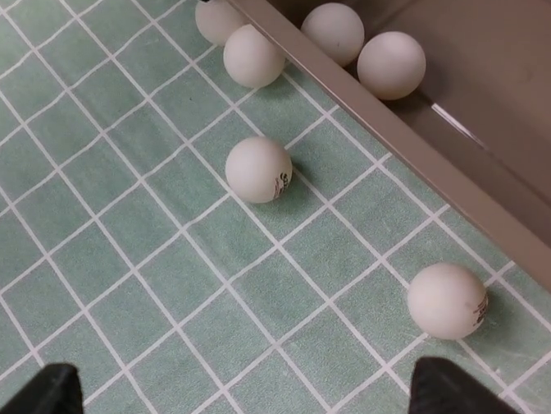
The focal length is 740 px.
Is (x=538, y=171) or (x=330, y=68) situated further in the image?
(x=538, y=171)

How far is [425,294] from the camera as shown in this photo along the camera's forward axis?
39.4 centimetres

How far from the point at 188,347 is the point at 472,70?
0.243 meters

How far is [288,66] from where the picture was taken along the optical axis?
49.7 centimetres

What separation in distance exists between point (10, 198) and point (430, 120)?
0.279m

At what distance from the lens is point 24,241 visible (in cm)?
48.0

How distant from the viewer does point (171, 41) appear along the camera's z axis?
1.713 ft

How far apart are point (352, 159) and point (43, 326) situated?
0.718 feet

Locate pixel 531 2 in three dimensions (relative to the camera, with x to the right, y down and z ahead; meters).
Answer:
(0.159, -0.128, 0.485)

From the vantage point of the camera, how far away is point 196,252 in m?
0.457

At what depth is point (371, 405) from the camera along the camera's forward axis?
40.7 cm

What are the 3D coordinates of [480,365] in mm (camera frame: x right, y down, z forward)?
(109, 85, 406)

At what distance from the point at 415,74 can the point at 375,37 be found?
0.106ft

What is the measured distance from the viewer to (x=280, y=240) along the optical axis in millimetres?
451

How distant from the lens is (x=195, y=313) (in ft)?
1.450

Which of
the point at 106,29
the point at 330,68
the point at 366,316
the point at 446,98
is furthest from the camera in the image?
the point at 106,29

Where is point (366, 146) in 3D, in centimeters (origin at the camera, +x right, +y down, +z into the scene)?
(5.6, -3.7, 46.7)

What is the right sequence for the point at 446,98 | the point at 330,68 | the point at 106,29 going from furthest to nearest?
the point at 106,29, the point at 446,98, the point at 330,68

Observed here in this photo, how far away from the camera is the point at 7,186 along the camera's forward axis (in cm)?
49.8

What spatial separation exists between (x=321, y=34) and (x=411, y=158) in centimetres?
13.7

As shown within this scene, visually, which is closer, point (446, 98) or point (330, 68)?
point (330, 68)

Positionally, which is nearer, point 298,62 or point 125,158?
point 298,62

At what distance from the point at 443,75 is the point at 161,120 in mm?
184
